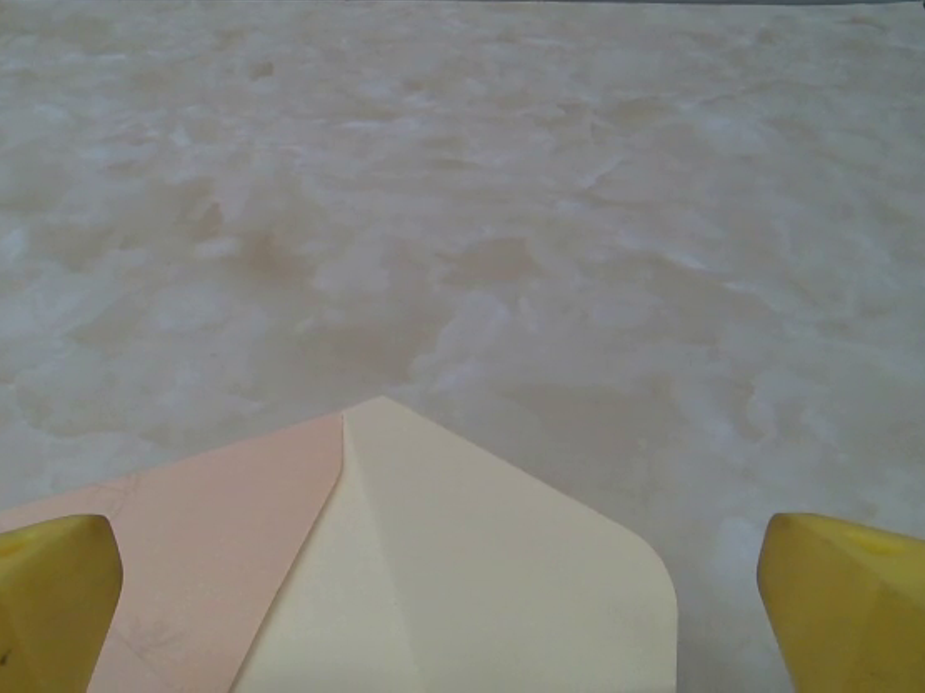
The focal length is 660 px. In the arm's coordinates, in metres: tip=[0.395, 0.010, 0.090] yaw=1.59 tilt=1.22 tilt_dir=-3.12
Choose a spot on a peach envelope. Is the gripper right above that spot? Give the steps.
Peach envelope: pixel (429, 568)
Where the gripper would land: (450, 689)
Error right in the picture ≈ -0.005 m
Error up in the picture ≈ 0.028 m
Picture right, in the arm's axes = (cos(yaw), sin(yaw)) = (cos(1.59), sin(1.59)) = (-0.019, 1.000)
Picture up, in the arm's axes = (-sin(yaw), cos(yaw)) = (-1.000, -0.019)
Move = error right · picture right + error up · picture up = -0.005 · (-0.019, 1.000) + 0.028 · (-1.000, -0.019) = (-0.028, -0.006) m
Goal = tip + move = (0.395, 0.010) + (-0.028, -0.006) = (0.367, 0.004) m
Length of the move = √((-0.028)² + (-0.006)²) = 0.029 m
Lined up (within 0.02 m)? 0.029 ≥ 0.02, so no
